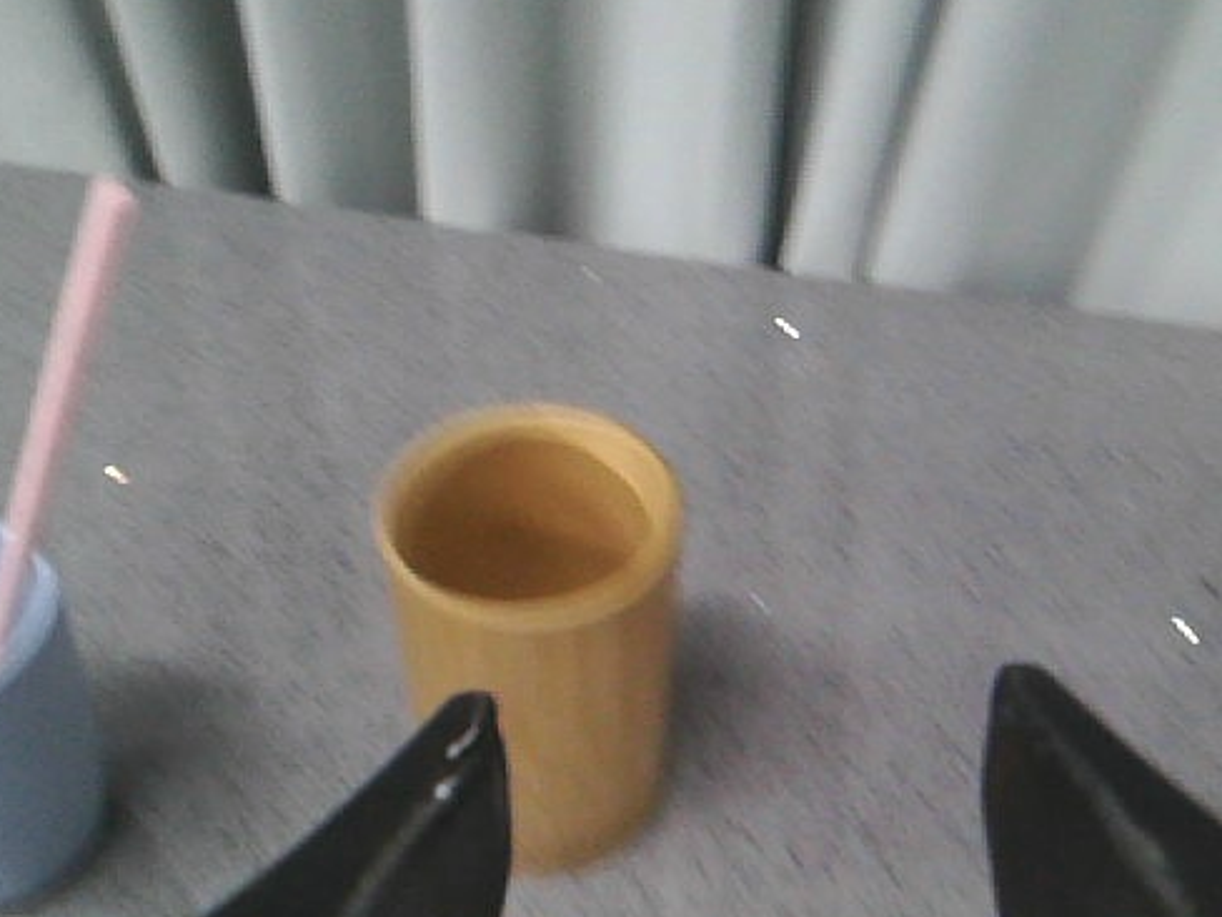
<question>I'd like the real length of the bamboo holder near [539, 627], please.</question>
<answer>14.4 cm</answer>
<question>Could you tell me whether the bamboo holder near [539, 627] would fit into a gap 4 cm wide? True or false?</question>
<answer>False</answer>
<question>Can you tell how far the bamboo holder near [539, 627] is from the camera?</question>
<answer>29.8 cm</answer>
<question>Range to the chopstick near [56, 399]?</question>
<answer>30.5 cm</answer>
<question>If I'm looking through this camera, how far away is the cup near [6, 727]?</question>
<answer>31.3 cm</answer>
